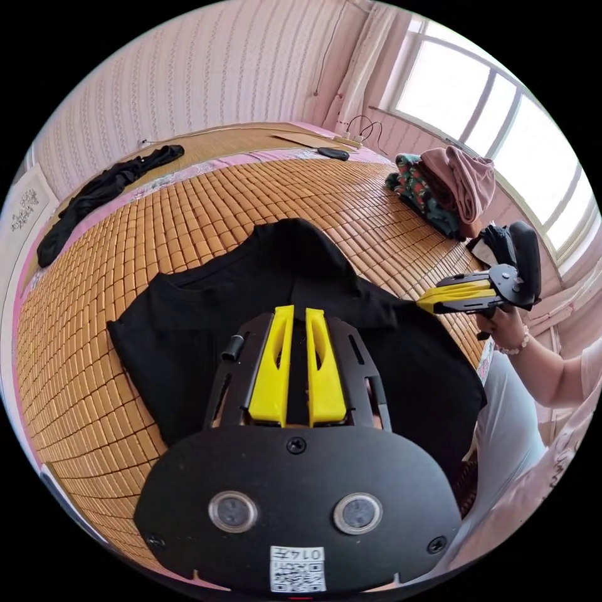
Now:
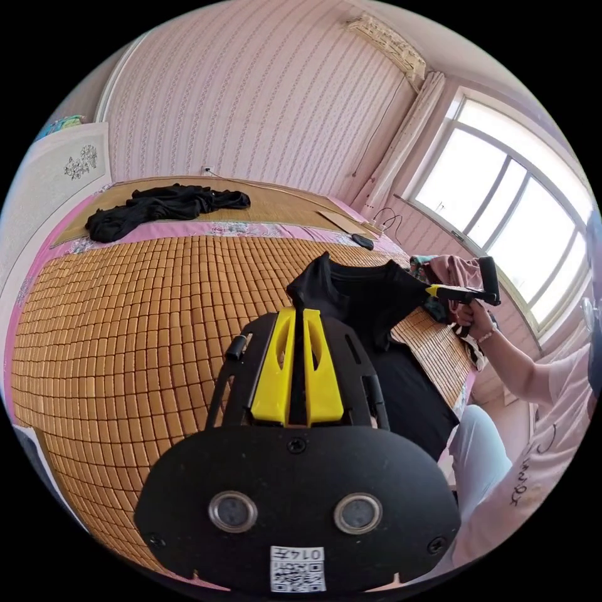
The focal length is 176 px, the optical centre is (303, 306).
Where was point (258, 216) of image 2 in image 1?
[190, 160]
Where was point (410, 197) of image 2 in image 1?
[389, 107]
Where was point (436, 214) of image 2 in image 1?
[424, 122]
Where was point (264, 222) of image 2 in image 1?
[197, 163]
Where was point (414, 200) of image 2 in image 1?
[395, 110]
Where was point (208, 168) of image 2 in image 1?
[145, 140]
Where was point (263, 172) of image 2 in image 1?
[206, 119]
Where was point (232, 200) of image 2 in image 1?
[160, 157]
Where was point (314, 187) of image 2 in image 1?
[271, 115]
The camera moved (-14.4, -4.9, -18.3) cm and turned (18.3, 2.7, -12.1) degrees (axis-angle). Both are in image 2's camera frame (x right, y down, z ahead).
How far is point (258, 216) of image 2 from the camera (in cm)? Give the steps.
In image 1: (190, 160)
Lens distortion: too large to triangulate
Estimated depth ≈ 84.0 cm
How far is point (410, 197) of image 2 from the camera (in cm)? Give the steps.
In image 1: (389, 107)
Lens distortion: too large to triangulate
Estimated depth ≈ 178.4 cm
